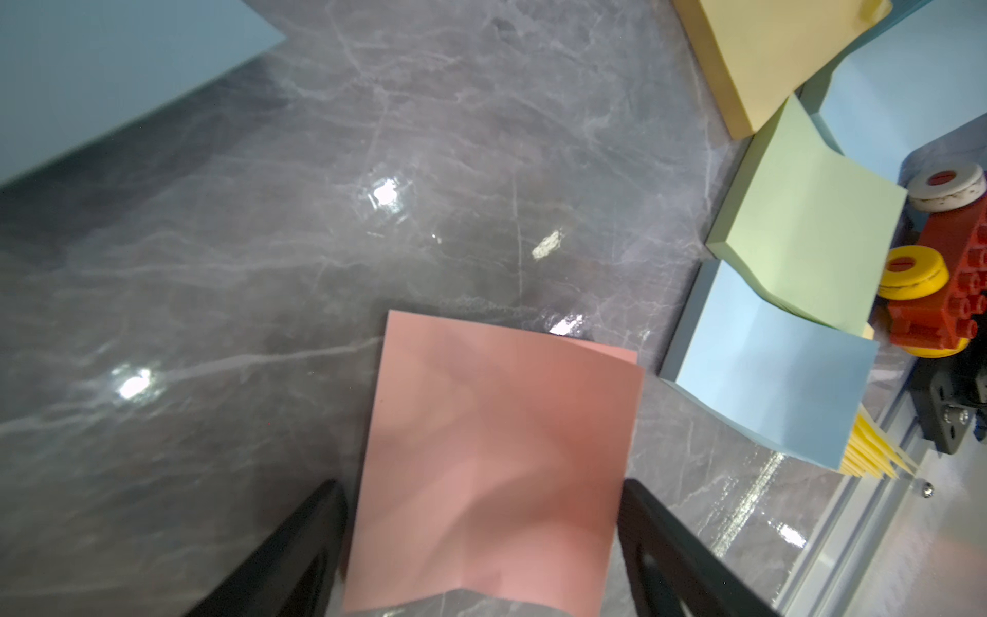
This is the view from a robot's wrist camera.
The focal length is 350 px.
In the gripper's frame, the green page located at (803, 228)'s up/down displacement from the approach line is 4.6 centimetres up.
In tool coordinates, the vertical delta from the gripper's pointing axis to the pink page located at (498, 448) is 0.5 centimetres up.
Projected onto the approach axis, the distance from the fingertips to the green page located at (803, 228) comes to 9.1 centimetres.
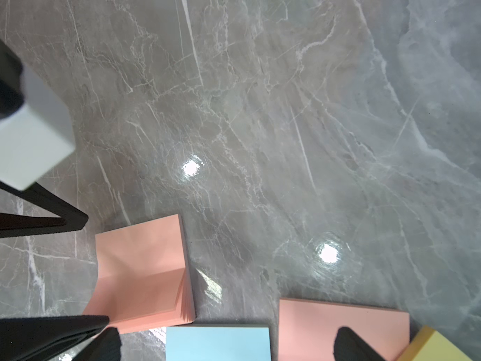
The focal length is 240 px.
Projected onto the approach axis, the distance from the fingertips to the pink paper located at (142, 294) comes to 6.2 centimetres.
